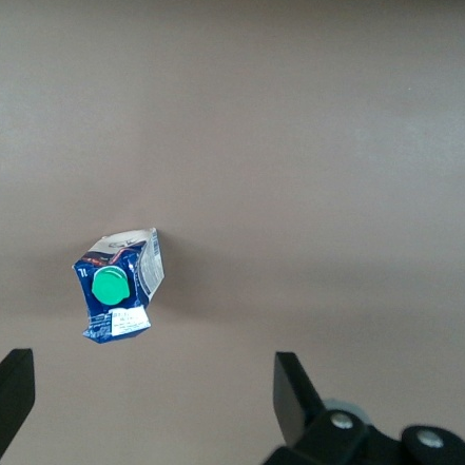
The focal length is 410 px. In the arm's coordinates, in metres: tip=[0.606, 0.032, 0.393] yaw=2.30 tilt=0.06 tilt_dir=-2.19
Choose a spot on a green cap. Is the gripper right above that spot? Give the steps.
Green cap: pixel (111, 281)
Where the gripper would land: (178, 240)
Error right in the image: about -0.053 m
Error up in the image: about -0.007 m
Image right, in the arm's axes = (cos(yaw), sin(yaw)) = (cos(2.30), sin(2.30)) = (-0.666, 0.746)
Image up, in the arm's axes = (-sin(yaw), cos(yaw)) = (-0.746, -0.666)
Move = error right * image right + error up * image up = -0.053 * (-0.666, 0.746) + (-0.007) * (-0.746, -0.666) = (0.041, -0.035) m
New position = tip + move = (0.606, 0.032) + (0.041, -0.035) = (0.647, -0.003) m
Distance to move = sqrt(0.041^2 + (-0.035)^2) = 0.054 m
Lined up (within 0.02 m)? 0.054 >= 0.02, so no
